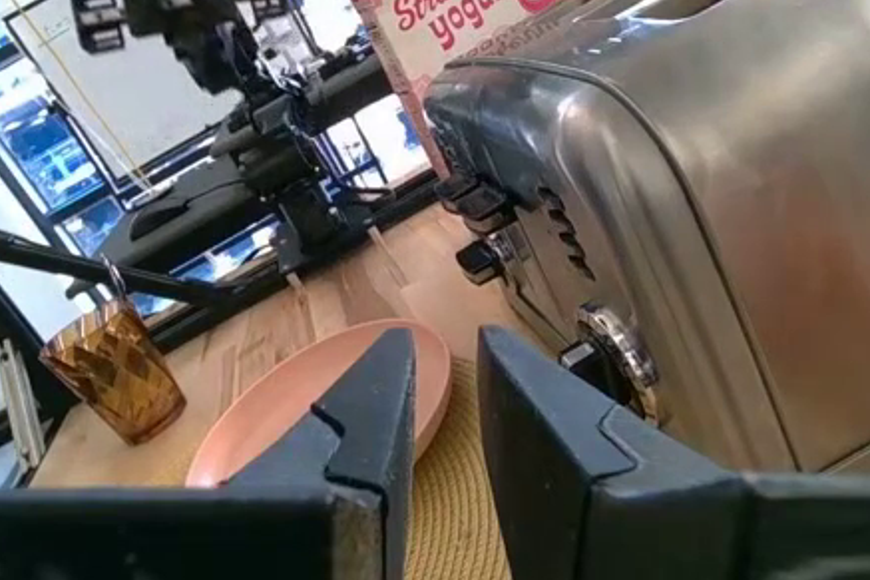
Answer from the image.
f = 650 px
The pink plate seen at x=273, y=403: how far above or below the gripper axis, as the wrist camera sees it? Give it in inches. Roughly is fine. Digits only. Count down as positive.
9

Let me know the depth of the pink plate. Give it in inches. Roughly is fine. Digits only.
19

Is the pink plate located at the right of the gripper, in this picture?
No.

